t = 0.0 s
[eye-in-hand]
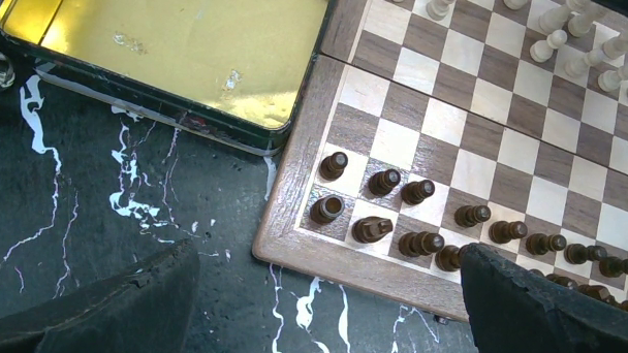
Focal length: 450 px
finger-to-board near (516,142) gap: 0.232 m
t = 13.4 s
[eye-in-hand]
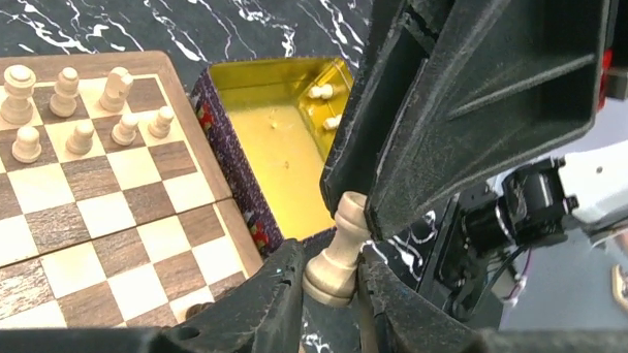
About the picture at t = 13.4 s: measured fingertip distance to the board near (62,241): 0.219 m
